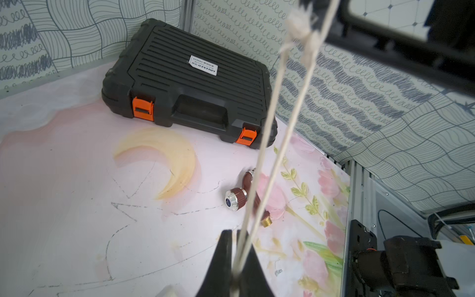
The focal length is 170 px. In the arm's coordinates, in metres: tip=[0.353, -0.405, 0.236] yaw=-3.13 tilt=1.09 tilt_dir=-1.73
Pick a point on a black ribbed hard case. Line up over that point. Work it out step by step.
Black ribbed hard case: pixel (220, 104)
Going straight down, the gripper lands at: (191, 257)
Offset right in the image: about 0.018 m
Offset up in the image: about 0.272 m
Image right, in the arm's axes = (cos(yaw), sin(yaw)) = (cos(-3.13), sin(-3.13)) = (-1.000, -0.012)
Image up, in the arm's axes = (-sin(yaw), cos(yaw)) = (0.012, -1.000)
Move = offset right * image right + offset up * image up = 0.018 * (-1.000, -0.012) + 0.272 * (0.012, -1.000) = (-0.015, -0.272) m
Target = tip + move = (0.353, -0.405) + (-0.015, -0.272) = (0.338, -0.677) m
Distance to move = sqrt((-0.015)^2 + (-0.272)^2) = 0.272 m
Already lined up (within 0.02 m)? 0.272 >= 0.02, so no
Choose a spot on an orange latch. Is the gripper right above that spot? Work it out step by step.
Orange latch: pixel (142, 106)
Going straight down, the gripper lands at: (191, 257)
Offset right in the image: about -0.132 m
Offset up in the image: about 0.228 m
Image right, in the arm's axes = (cos(yaw), sin(yaw)) = (cos(-3.13), sin(-3.13)) = (-1.000, -0.012)
Image up, in the arm's axes = (-sin(yaw), cos(yaw)) = (0.012, -1.000)
Move = offset right * image right + offset up * image up = -0.132 * (-1.000, -0.012) + 0.228 * (0.012, -1.000) = (0.135, -0.226) m
Target = tip + move = (0.353, -0.405) + (0.135, -0.226) = (0.488, -0.631) m
Distance to move = sqrt(0.135^2 + (-0.226)^2) = 0.263 m
Lined up (within 0.02 m)? 0.263 >= 0.02, so no
